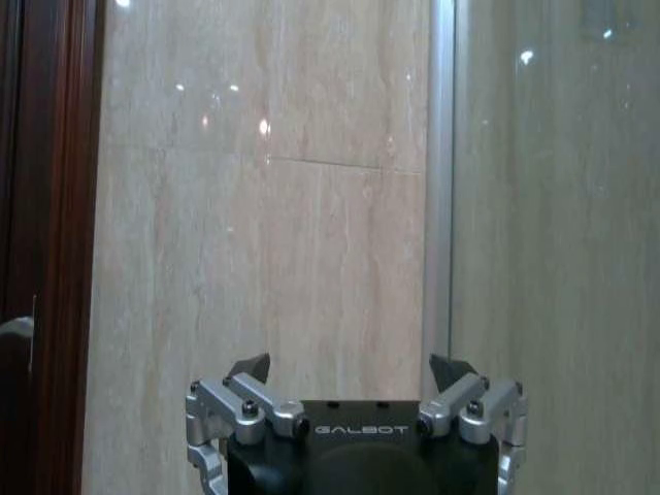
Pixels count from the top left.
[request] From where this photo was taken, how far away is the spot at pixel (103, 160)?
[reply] 491 millimetres
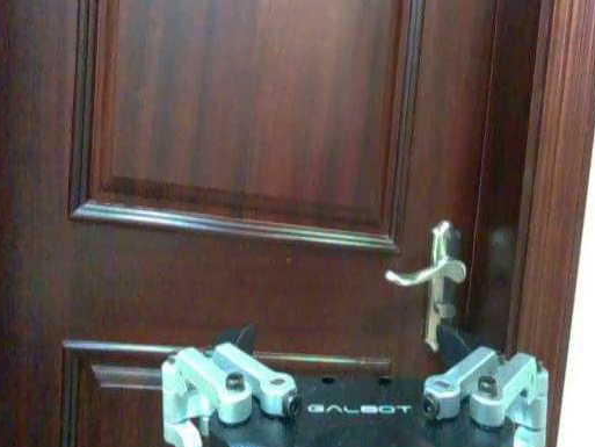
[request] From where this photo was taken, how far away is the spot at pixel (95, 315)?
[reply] 502 millimetres
